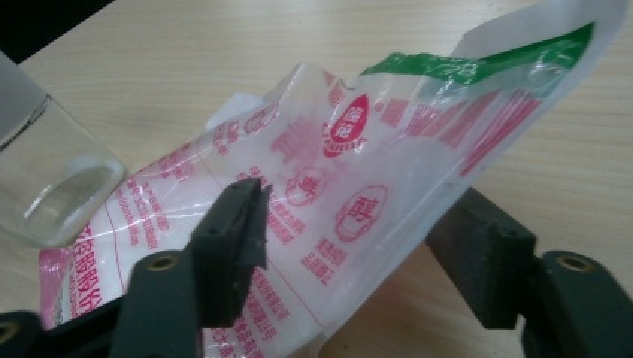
Of the spot at (287, 42) and the spot at (132, 64), which is a longer way from the camera?
1: the spot at (287, 42) 2: the spot at (132, 64)
Answer: 2
Where along the depth axis is the spot at (591, 200), counting from the camera?
1: 440 millimeters 2: 139 millimeters 3: 247 millimeters 4: 785 millimeters
Answer: 2
Compare the depth of the spot at (417, 248) and the spot at (232, 63); which is closer to the camera?
1: the spot at (417, 248) 2: the spot at (232, 63)
Answer: 1
Where along the depth axis is the spot at (405, 273), counting from the camera?
1: 331 millimeters 2: 508 millimeters 3: 140 millimeters 4: 215 millimeters
Answer: 3
